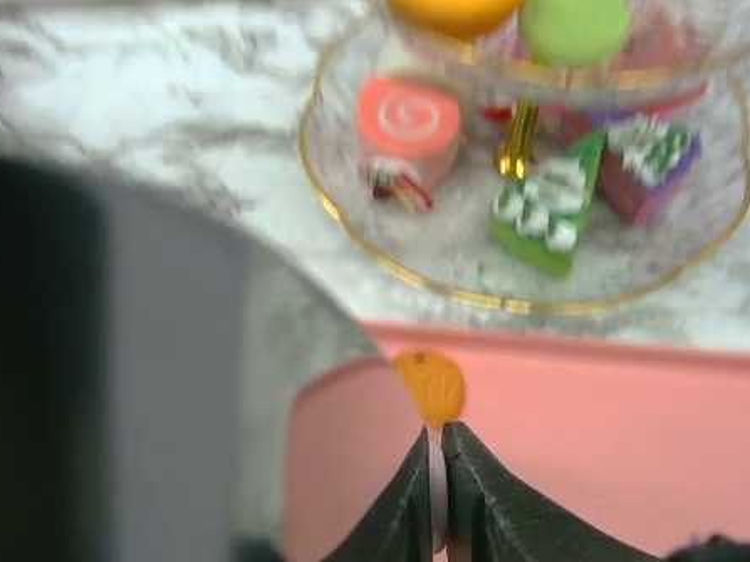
To get the green wedge cake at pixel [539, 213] over to the pink tray at pixel [670, 447], would it have to go right or left in the image?
=> right
Picture-wise, does getting the pink tray at pixel [670, 447] to the green wedge cake require moving it down or up?
=> up
Looking at this image, if the gripper moves 4 cm forward, will the fingertips stop short of the pink tray at pixel [670, 447]? Yes or no?
=> yes
